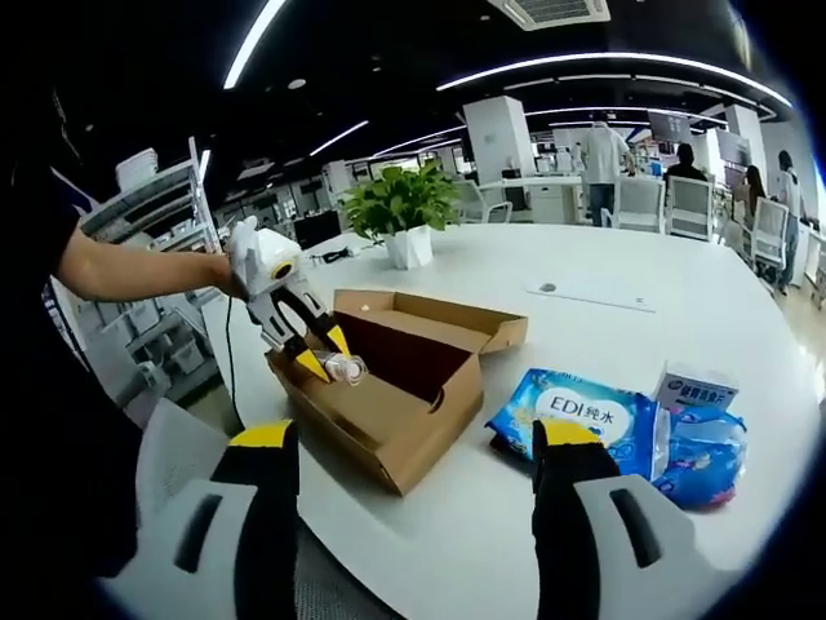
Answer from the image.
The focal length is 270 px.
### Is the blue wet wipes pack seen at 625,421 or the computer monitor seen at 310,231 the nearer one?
The blue wet wipes pack.

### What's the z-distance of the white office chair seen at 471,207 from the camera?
About 303.1 cm.

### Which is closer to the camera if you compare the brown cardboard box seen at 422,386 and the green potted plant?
The brown cardboard box.

